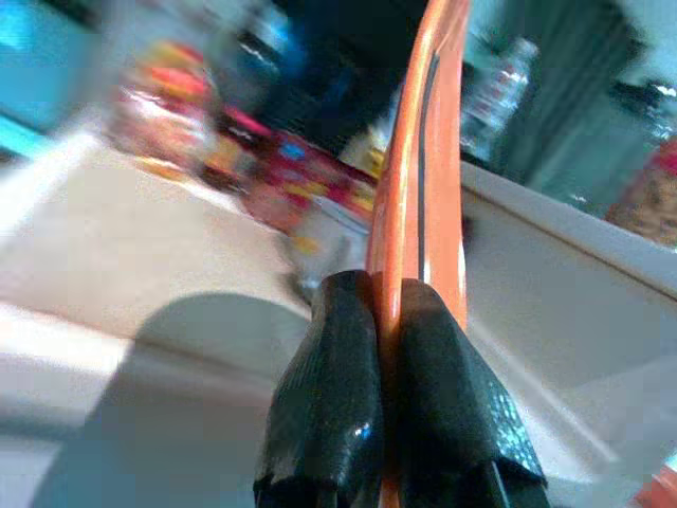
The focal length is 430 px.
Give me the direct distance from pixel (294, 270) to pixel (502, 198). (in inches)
14.2 inches
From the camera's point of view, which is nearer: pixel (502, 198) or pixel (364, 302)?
pixel (364, 302)
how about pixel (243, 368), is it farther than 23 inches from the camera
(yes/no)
no
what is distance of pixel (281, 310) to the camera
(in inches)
14.5 inches
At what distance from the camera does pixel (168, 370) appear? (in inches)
8.1 inches
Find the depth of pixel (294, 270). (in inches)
18.7 inches
